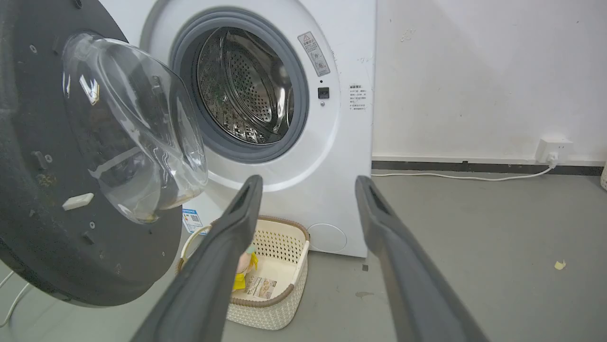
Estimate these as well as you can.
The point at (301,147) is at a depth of 544 mm.
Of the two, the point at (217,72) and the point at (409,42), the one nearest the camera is the point at (217,72).
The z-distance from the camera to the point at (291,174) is 585 mm.
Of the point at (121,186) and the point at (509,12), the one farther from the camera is the point at (509,12).
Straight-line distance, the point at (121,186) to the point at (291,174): 357 mm.
